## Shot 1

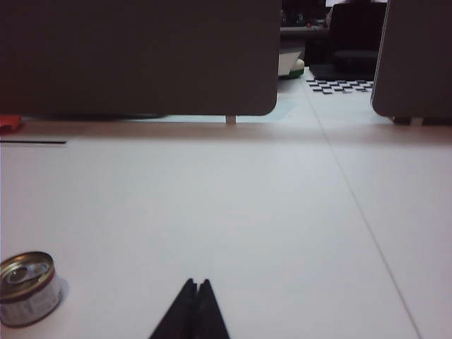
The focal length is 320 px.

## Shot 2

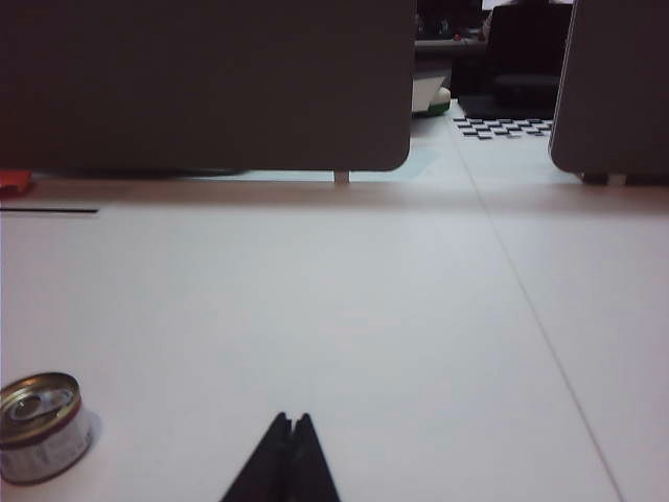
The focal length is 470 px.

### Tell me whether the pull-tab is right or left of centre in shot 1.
left

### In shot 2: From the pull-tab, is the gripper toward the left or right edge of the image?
right

